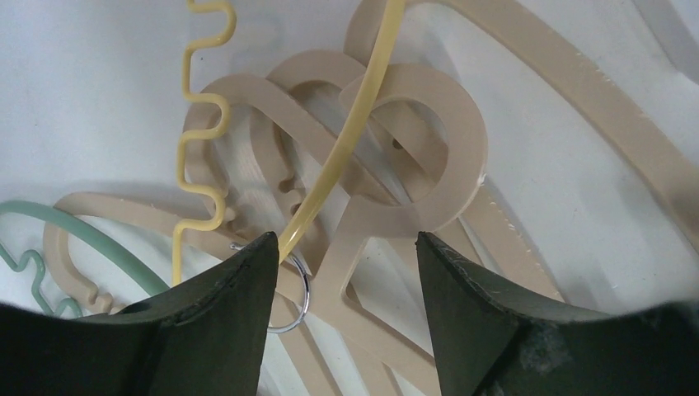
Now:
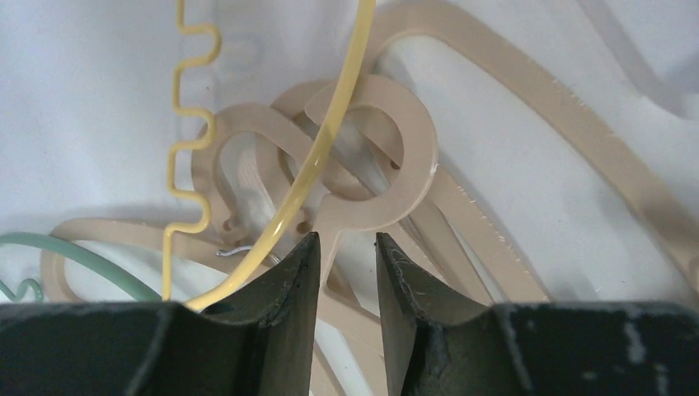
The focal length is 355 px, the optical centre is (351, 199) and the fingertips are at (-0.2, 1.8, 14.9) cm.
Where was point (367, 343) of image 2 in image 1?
[364, 345]
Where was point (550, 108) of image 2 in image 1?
[572, 85]
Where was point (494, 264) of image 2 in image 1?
[502, 254]
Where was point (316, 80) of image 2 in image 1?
[316, 50]
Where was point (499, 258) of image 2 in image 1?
[508, 248]
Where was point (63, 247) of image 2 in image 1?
[68, 222]
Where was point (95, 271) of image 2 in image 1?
[100, 252]
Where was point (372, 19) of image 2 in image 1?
out of view
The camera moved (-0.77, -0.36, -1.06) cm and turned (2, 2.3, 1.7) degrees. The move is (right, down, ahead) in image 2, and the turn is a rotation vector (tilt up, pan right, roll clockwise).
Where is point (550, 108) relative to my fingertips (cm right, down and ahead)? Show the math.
Match in image 1: (572, 85)
Lens distortion: small
Corrected for the turn = (572, 85) rotated by (-2, -2.3, -1.7) degrees = (547, 95)
Parallax in y = 95 - 108 = -13 px
Pixels from centre = 95 - 199 = -104 px
Depth = (focal length * move down - pixels from centre * move ahead) / parallax = (355 * (-0.36) - (-104) * (-1.06)) / (-13) = (-127.8 - 110.24) / (-13) = -238.04 / (-13) = 18.3 cm
Right of the camera = (x - centre x) * depth / focal length = (550 - 351) * 18.3 / 355 = 10.3 cm
Down from the camera = (y - centre y) * depth / focal length = (108 - 199) * 18.3 / 355 = -4.7 cm
Offset = (right, down, depth) - fingertips = (10.3, -4.7, 18.3) - (-0.2, 1.8, 14.9) = (10.5, -6.5, 3.4) cm
Between the fingers? no
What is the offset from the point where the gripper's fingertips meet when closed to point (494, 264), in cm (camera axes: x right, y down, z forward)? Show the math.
Match in image 1: (502, 254)
Lens distortion: small
Corrected for the turn = (502, 254) rotated by (-2, -2.3, -1.7) degrees = (488, 262)
Parallax in x = 488 - 494 = -6 px, too small to triangulate
Depth by eye ~ 17.7 cm
Right of the camera = (x - centre x) * depth / focal length = (494 - 351) * 17.7 / 355 = 7.1 cm
Down from the camera = (y - centre y) * depth / focal length = (264 - 199) * 17.7 / 355 = 3.2 cm
Offset = (right, down, depth) - fingertips = (7.1, 3.2, 17.7) - (-0.2, 1.8, 14.9) = (7.3, 1.4, 2.8) cm
Between the fingers? no
